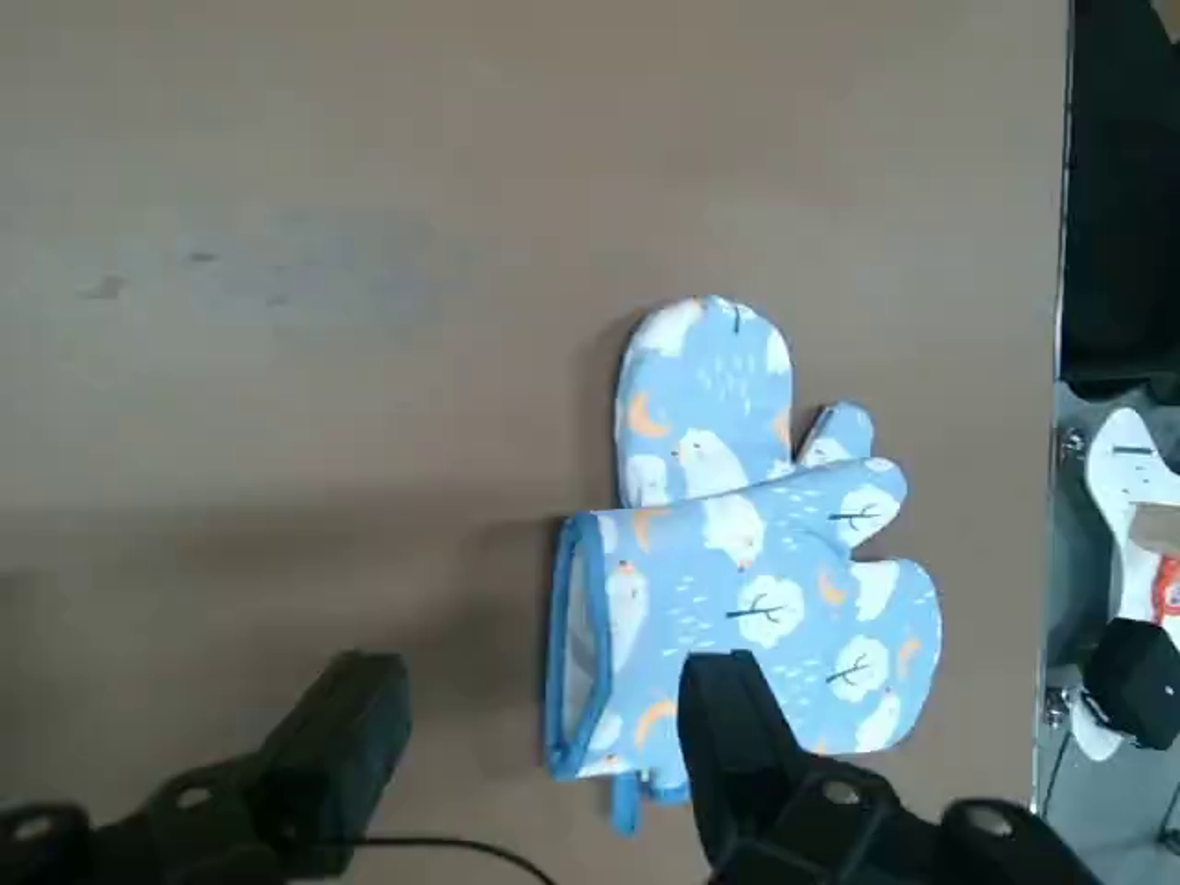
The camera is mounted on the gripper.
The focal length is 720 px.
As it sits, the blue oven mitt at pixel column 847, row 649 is 5.3 cm tall.
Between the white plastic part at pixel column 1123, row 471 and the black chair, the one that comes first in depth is the black chair.
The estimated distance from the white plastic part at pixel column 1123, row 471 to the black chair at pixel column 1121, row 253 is 83.9 cm.
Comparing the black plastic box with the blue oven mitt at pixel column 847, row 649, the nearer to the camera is the blue oven mitt.
